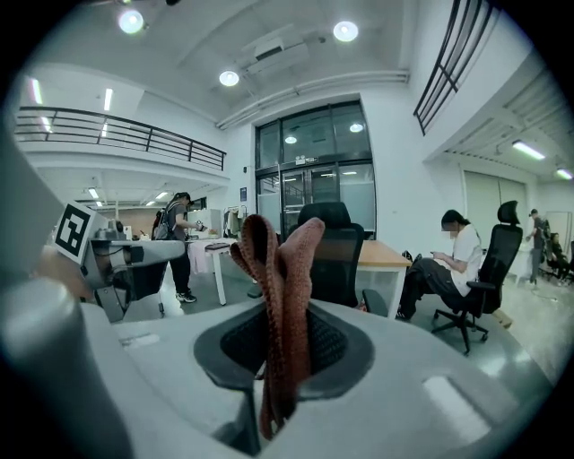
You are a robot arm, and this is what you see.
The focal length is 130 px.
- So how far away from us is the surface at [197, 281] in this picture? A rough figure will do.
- The depth is 2.1 m.
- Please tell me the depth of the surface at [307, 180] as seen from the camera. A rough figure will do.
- It's 3.5 m away.
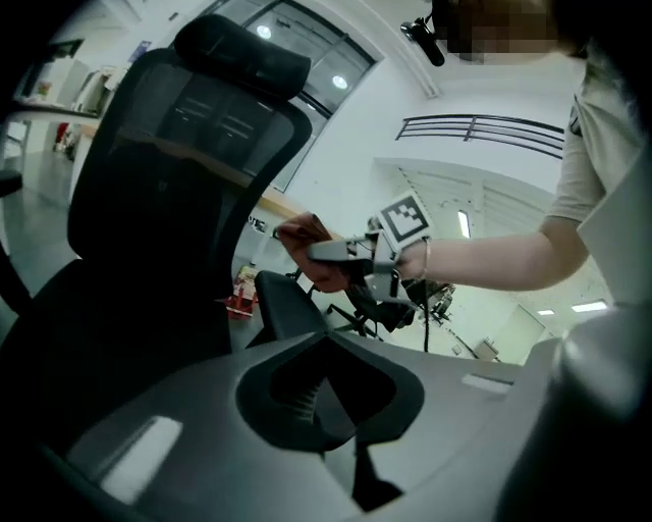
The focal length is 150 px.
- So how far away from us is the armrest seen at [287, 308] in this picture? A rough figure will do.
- The depth is 0.2 m.
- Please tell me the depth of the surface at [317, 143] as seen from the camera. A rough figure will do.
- It's 2.3 m away.
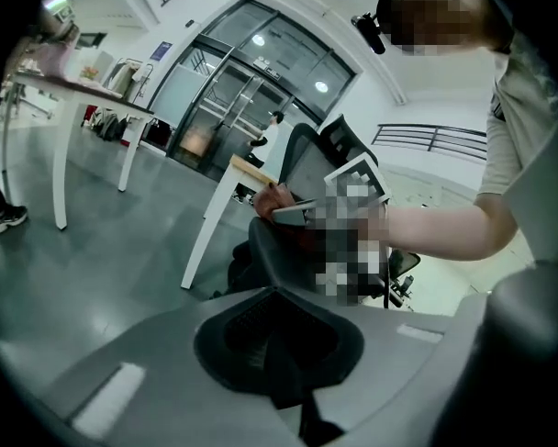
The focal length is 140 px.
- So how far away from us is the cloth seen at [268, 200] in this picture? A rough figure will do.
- The depth is 0.3 m.
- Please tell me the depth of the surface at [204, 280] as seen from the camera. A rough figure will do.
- It's 0.8 m away.
